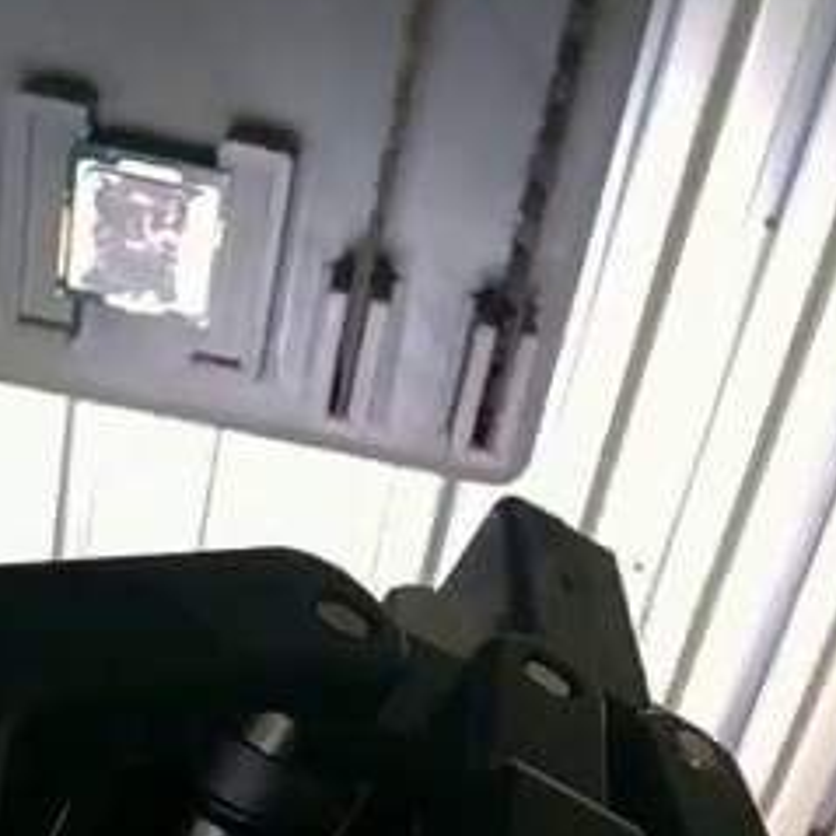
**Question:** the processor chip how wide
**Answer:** 35mm.

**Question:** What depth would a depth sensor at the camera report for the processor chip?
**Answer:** 323mm.

